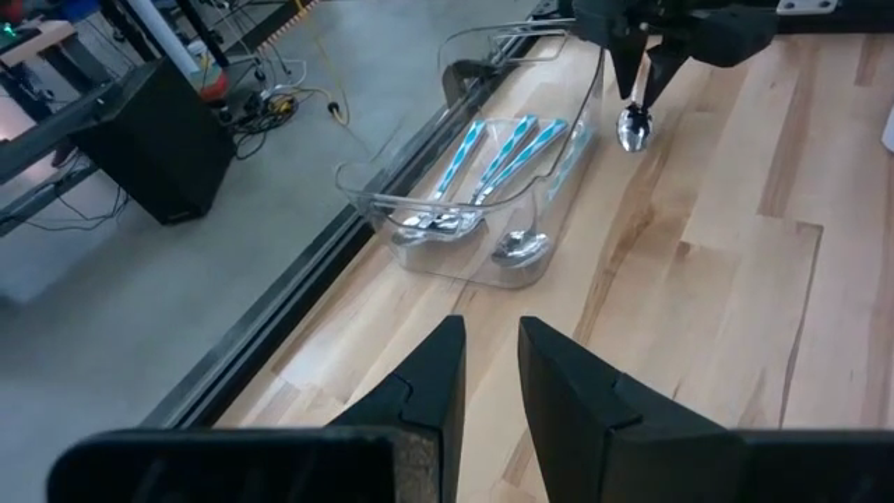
| forward gap from the gripper tips along the tool axis to the spoon located at (523, 246) | 28.3 cm. |
| the spoon located at (523, 246) side-to-side offset from the jaws | Right 5.2 cm. |
